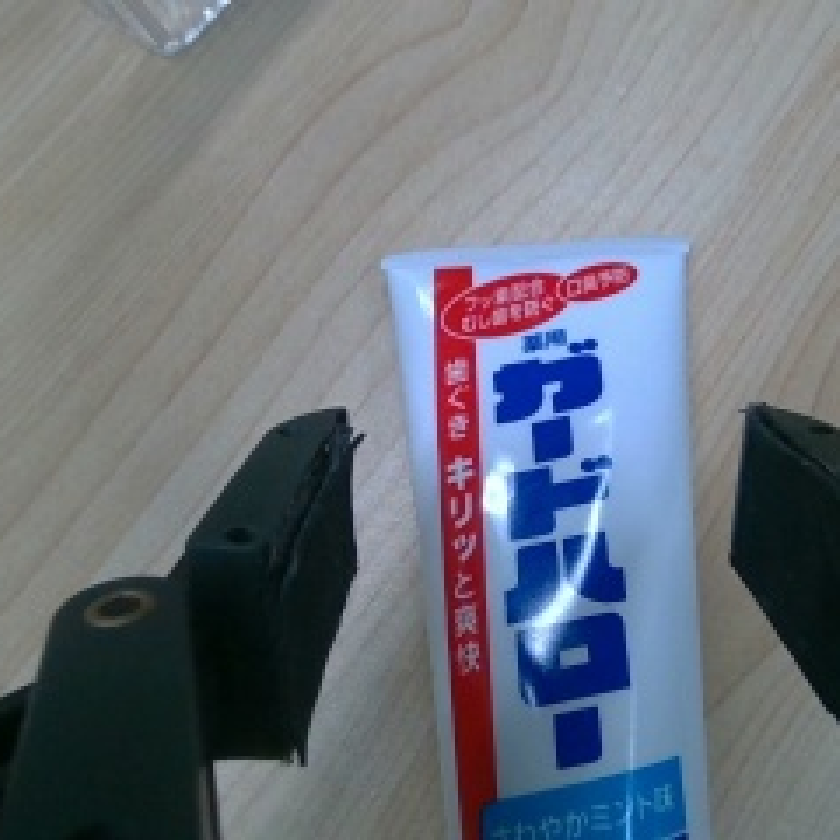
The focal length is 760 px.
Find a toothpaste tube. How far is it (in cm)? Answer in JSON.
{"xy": [540, 327], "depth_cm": 14.3}
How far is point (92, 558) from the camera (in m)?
0.16
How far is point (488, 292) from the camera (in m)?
0.15
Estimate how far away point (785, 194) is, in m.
0.16
